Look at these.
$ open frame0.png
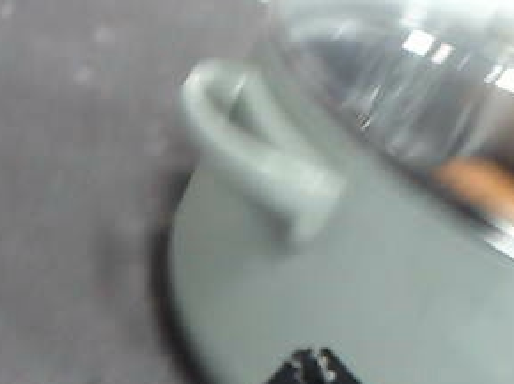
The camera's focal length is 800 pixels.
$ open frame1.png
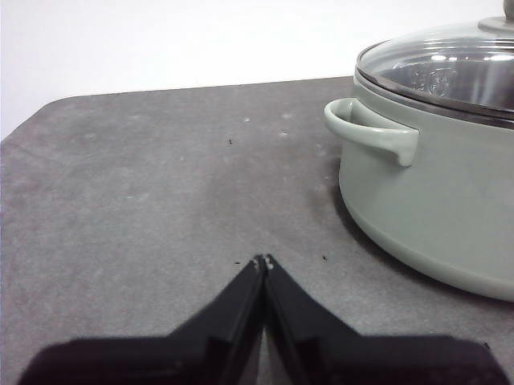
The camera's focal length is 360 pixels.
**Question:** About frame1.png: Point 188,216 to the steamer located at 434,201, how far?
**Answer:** Approximately 22.8cm.

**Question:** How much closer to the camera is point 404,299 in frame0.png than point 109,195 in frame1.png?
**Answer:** 16.0cm.

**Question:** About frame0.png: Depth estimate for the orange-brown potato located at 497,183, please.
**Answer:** Approximately 34.8cm.

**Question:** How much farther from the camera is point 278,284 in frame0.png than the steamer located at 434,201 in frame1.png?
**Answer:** 4.5cm.

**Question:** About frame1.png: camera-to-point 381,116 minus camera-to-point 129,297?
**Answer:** Approximately -3.7cm.

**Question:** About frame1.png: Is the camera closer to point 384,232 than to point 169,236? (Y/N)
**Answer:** Y.

